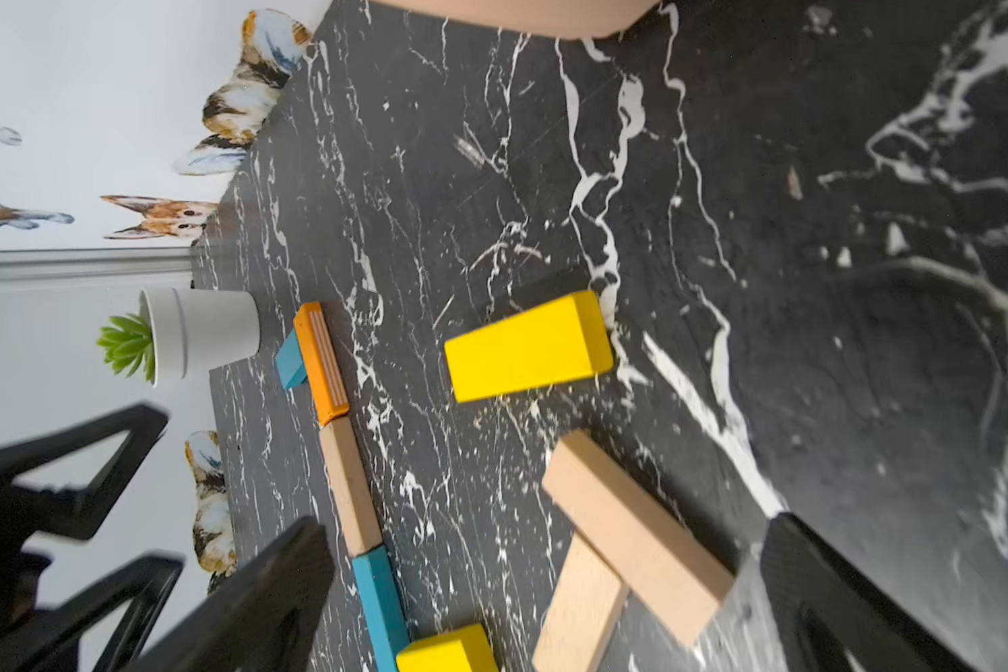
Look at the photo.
Q1. will need to grip the tan block seen at (649, 549), how wide is it
Give it in inches.
A1. about 1.2 inches

Q2. Tell me: the tan block seen at (649, 549) or the teal block seen at (371, 566), which is nearer the camera?
A2. the tan block

Q3. How far back from the lens is the white pot? Give it in inches.
A3. about 17.6 inches

